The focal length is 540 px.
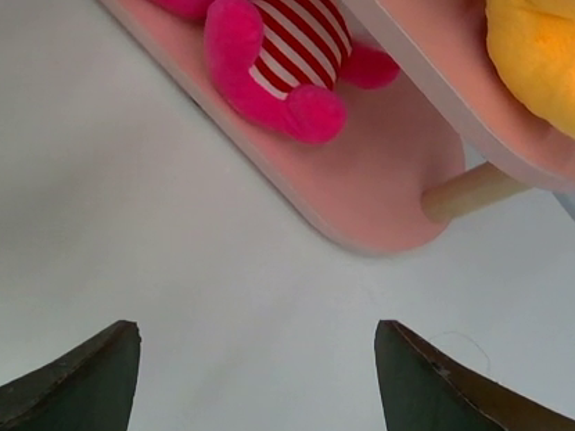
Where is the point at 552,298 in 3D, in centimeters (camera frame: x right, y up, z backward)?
(25.4, -8.0, -52.3)

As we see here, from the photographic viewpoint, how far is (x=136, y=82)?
0.402 m

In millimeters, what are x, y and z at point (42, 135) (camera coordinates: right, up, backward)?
(-164, 54, -361)

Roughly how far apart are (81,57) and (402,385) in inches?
13.90

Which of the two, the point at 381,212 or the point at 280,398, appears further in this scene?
the point at 381,212

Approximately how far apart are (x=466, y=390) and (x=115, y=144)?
0.334 metres

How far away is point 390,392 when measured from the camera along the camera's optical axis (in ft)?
0.428

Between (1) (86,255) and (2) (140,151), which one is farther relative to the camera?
(2) (140,151)

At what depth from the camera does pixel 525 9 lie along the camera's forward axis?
23.4 cm

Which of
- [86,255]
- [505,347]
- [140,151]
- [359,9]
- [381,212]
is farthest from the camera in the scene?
[505,347]

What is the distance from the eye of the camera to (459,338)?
0.459 metres

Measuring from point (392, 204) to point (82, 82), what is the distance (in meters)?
0.248

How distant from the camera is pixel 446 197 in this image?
0.424 m

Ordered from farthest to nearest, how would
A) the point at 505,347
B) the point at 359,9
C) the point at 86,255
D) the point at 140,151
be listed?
the point at 505,347 > the point at 140,151 > the point at 86,255 > the point at 359,9

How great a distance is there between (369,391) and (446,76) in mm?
248

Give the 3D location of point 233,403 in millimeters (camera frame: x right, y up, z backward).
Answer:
(-37, -129, -361)

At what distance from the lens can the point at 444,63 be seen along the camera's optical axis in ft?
0.853

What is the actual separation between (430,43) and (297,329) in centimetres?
22.1

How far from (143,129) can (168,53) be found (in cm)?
5.7

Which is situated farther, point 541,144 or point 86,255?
point 86,255

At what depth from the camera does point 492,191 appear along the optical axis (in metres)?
0.389

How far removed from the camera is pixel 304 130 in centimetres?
36.7

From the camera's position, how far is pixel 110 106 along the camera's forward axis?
1.270ft
